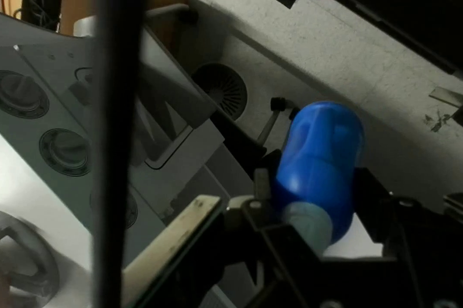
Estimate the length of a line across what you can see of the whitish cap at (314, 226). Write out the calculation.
Actual size ≈ 2.3 cm
Edges: (291, 203), (330, 242)
Size in the image = √((330 - 291)² + (242 - 203)²) = 55 px
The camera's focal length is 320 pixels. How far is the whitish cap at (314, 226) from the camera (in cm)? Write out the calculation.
Distance from the camera = focal length × actual size / size in the image = 320 × 2.3 / 55 = 13.4 cm
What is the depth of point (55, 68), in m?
0.377
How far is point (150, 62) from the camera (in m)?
0.485
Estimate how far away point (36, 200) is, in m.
0.301
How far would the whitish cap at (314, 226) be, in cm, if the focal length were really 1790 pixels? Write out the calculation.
Distance from the camera = focal length × actual size / size in the image = 1790 × 2.3 / 55 = 74.9 cm
